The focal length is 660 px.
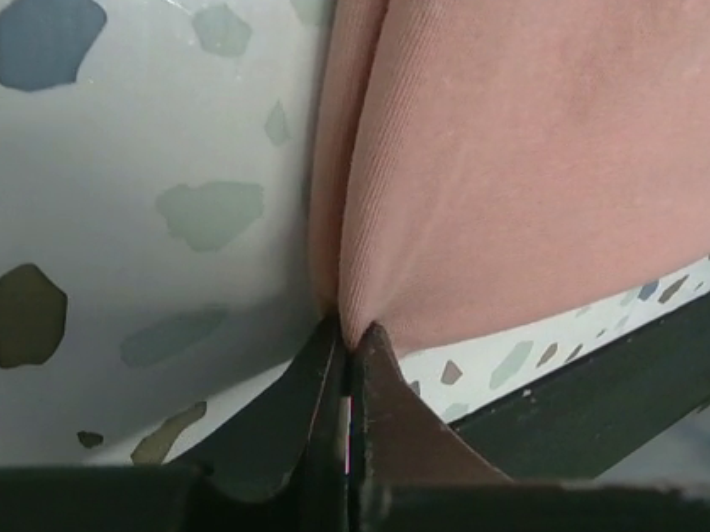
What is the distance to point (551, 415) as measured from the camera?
27.2 centimetres

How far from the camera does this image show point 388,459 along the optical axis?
0.251 ft

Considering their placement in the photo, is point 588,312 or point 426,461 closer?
point 426,461

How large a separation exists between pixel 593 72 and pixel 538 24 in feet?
0.084

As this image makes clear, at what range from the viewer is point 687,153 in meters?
0.182

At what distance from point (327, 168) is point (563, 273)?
94mm

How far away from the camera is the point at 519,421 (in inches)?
9.94

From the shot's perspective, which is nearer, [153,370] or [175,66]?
[175,66]

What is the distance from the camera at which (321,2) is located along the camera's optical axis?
0.102 meters

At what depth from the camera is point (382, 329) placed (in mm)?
137

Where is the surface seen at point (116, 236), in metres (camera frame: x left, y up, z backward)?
(0.038, 0.005, -0.107)

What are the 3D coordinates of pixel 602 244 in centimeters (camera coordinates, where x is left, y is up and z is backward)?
(-7.2, 0.6, -18.7)

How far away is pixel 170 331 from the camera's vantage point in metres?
0.126

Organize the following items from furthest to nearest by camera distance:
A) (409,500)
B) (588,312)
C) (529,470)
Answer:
(529,470)
(588,312)
(409,500)

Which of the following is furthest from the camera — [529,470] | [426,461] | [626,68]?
[529,470]

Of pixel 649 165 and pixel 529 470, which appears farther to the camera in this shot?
pixel 529 470

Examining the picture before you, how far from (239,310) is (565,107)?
0.081 meters

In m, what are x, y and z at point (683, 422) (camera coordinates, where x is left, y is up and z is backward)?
(-0.208, -0.099, -0.412)

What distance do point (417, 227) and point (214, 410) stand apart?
0.196ft

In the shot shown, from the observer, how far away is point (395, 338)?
155 mm

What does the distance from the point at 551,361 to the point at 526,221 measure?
4.02 inches

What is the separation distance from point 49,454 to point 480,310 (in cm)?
10.2

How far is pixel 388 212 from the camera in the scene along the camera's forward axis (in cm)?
12.2
